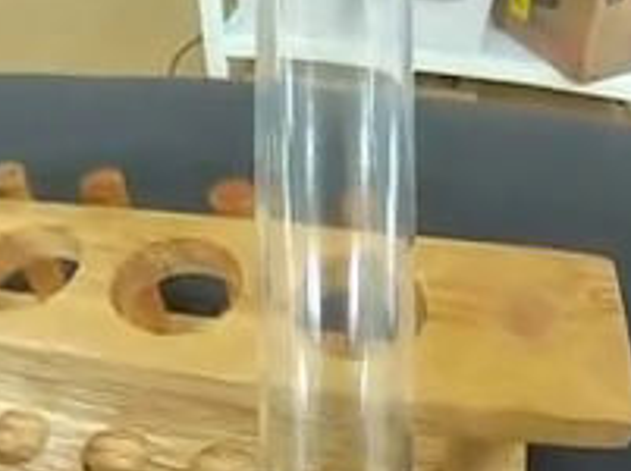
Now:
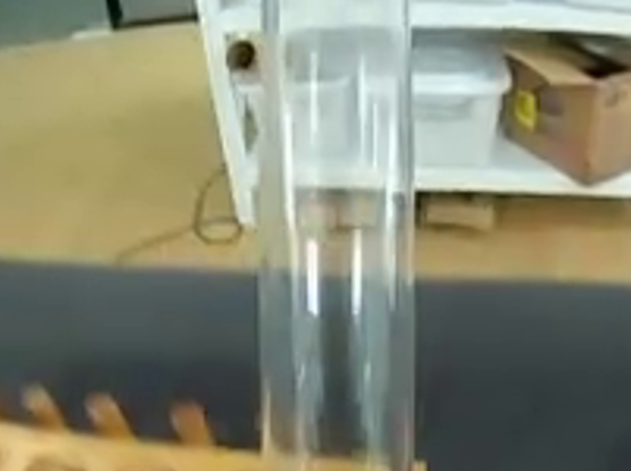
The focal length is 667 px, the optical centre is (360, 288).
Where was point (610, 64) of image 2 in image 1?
out of view
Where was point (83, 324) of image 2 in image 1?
[59, 134]
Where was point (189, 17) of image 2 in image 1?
out of view
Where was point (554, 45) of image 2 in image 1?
out of view
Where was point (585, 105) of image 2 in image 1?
out of view
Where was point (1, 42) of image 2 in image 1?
out of view
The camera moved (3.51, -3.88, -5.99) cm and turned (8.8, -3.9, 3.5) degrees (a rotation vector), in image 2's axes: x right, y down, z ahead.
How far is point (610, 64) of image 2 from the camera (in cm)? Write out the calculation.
Match in image 1: out of view, so can't triangulate
Estimated depth ~ 138.2 cm
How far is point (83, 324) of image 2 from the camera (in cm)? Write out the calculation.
Match in image 1: (59, 134)
Lens distortion: too large to triangulate
Estimated depth ~ 34.8 cm
